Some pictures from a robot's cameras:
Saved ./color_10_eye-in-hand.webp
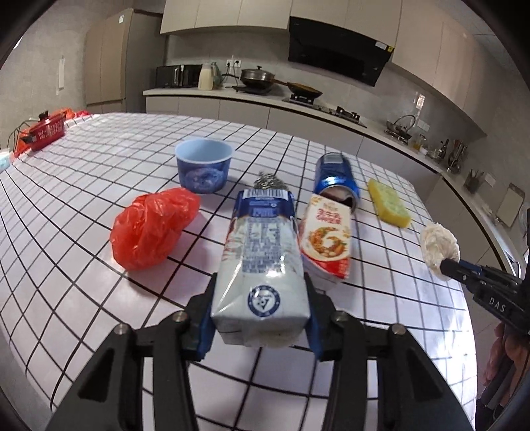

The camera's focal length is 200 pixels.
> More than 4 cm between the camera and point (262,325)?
Yes.
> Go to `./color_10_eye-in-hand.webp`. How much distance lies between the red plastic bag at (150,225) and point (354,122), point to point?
Just about 167.7 cm.
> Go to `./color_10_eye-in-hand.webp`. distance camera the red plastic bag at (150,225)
13.5 cm from the camera.
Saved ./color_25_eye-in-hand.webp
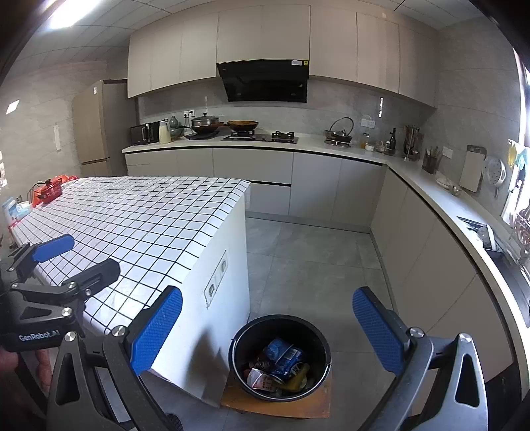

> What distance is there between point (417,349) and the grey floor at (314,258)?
Around 164.6 cm.
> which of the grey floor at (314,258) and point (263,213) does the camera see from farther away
I think point (263,213).
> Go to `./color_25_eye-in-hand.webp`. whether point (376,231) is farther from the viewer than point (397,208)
Yes.
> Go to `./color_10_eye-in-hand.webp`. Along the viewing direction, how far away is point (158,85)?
Looks like 151.9 cm.
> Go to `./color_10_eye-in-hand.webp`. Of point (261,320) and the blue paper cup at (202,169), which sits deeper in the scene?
The blue paper cup at (202,169) is further away.
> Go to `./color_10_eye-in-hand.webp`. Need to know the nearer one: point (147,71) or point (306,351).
point (306,351)
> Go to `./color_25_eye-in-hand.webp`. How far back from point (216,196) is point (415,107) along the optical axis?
by 86.1 cm
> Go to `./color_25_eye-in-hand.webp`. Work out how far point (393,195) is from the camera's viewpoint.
The depth is 139.5 cm.
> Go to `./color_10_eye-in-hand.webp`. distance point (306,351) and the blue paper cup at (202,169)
It's about 21.2 cm.
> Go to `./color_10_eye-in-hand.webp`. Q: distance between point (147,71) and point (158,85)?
Roughly 25.0 cm in a straight line.
